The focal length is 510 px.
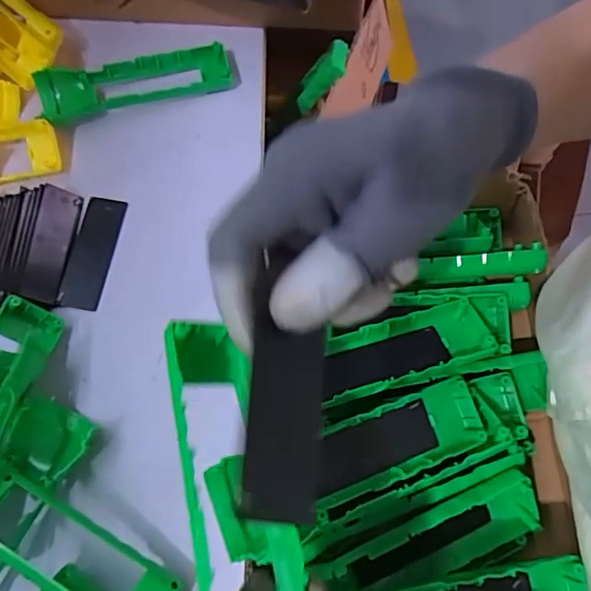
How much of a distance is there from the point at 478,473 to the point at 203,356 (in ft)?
0.63

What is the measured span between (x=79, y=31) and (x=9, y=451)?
1.199 feet

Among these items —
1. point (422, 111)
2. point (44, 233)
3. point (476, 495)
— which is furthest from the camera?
point (44, 233)

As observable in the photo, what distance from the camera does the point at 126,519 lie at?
12.96 inches

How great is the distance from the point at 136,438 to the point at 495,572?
0.759ft

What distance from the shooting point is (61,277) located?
0.38 meters

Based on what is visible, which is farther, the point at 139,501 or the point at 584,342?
the point at 139,501

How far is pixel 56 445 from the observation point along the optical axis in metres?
0.34

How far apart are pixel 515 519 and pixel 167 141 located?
37.6 centimetres

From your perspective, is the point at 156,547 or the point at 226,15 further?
the point at 226,15

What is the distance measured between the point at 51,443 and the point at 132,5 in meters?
0.36

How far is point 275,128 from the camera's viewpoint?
0.61 meters

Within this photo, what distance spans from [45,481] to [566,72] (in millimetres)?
362

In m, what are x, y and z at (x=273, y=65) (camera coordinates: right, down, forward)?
(-0.024, -0.248, 0.551)

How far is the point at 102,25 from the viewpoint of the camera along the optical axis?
1.511 feet

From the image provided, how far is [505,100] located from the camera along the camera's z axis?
0.628 feet

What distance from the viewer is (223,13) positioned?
1.450 feet

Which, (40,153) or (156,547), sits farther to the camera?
(40,153)

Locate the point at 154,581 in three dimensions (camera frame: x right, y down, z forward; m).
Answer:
(-0.081, 0.164, 0.293)

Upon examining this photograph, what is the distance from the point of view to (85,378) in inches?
14.04

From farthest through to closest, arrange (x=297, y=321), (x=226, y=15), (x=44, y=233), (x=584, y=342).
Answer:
(x=226, y=15) > (x=44, y=233) > (x=584, y=342) > (x=297, y=321)

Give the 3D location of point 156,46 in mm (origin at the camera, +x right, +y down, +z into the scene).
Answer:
(-129, -232, 475)

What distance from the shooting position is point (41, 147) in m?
0.40
